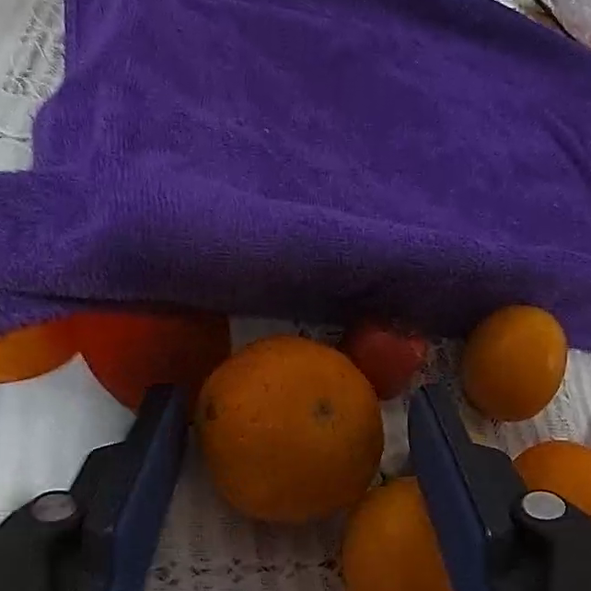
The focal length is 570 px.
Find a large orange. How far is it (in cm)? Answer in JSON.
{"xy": [290, 427], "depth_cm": 10.7}
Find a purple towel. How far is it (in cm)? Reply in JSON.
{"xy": [353, 132], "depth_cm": 21.8}
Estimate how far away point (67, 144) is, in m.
0.13
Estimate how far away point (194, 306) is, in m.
0.13
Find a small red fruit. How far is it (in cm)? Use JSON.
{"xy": [388, 357], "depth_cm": 14.0}
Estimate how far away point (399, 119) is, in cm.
23.7
